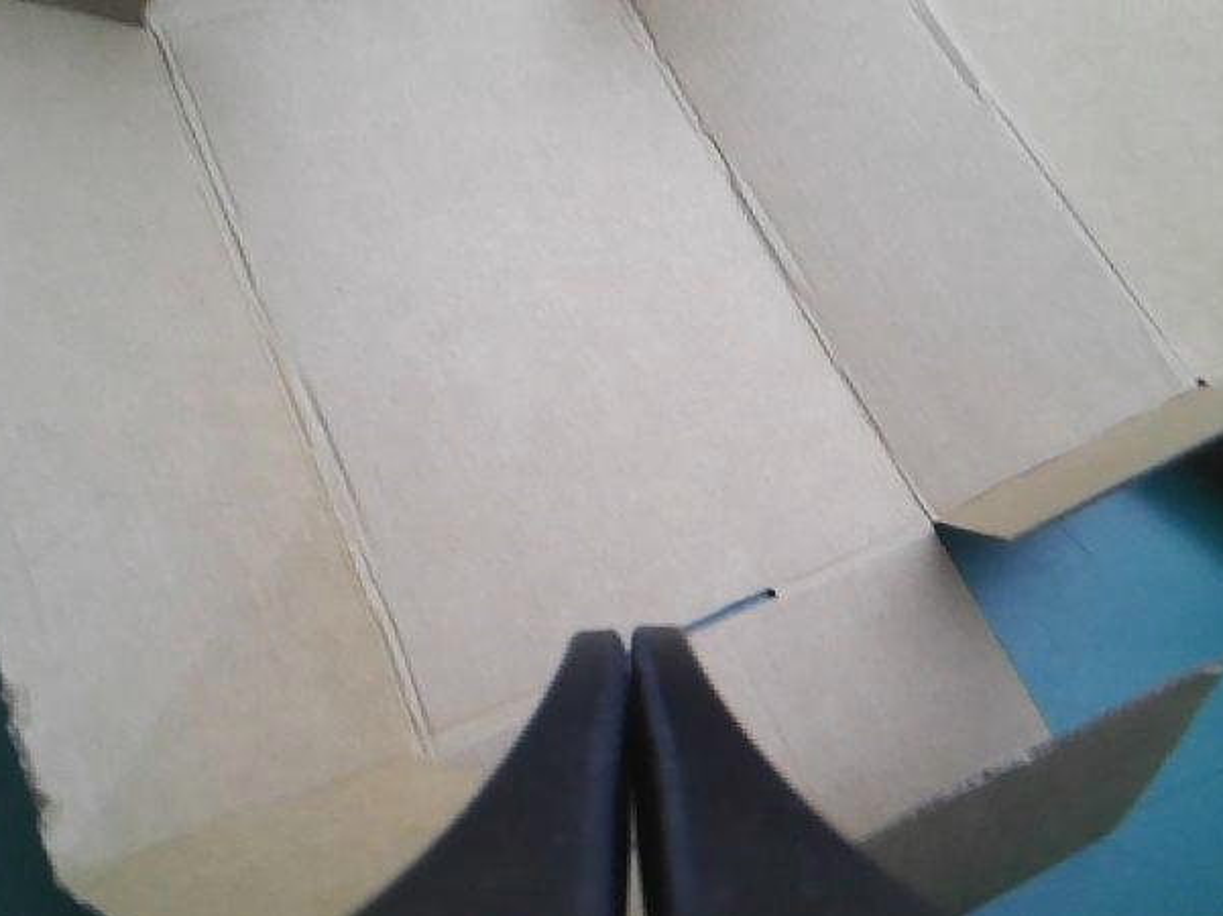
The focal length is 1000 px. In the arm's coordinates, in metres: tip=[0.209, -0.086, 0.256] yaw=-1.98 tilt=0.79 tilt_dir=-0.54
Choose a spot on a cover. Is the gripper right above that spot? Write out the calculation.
Cover: pixel (1085, 465)
Where the gripper would land: (542, 814)
Gap right in the image ≈ 0.169 m
Gap up in the image ≈ 0.100 m
Image right, in the arm's axes = (cos(yaw), sin(yaw)) = (cos(-1.98), sin(-1.98)) = (-0.398, -0.917)
Image up, in the arm's axes = (-sin(yaw), cos(yaw)) = (0.917, -0.398)
Move = gap right × image right + gap up × image up = 0.169 × (-0.398, -0.917) + 0.100 × (0.917, -0.398) = (0.024, -0.195) m
Target = tip + move = (0.209, -0.086) + (0.024, -0.195) = (0.233, -0.281) m
Distance to move = √(0.024² + (-0.195)²) = 0.196 m
Lined up (within 0.02 m)? 0.196 ≥ 0.02, so no
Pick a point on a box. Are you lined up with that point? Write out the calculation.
Box: pixel (546, 306)
Where the gripper would land: (542, 814)
Gap right in the image ≈ 0.000 m
Gap up in the image ≈ 0.169 m
Image right, in the arm's axes = (cos(yaw), sin(yaw)) = (cos(-1.98), sin(-1.98)) = (-0.398, -0.917)
Image up, in the arm's axes = (-sin(yaw), cos(yaw)) = (0.917, -0.398)
Move = gap right × image right + gap up × image up = 0.000 × (-0.398, -0.917) + 0.169 × (0.917, -0.398) = (0.155, -0.067) m
Target = tip + move = (0.209, -0.086) + (0.155, -0.067) = (0.364, -0.153) m
Distance to move = √(0.155² + (-0.067)²) = 0.169 m
Lined up (within 0.02 m)? 0.169 ≥ 0.02, so no
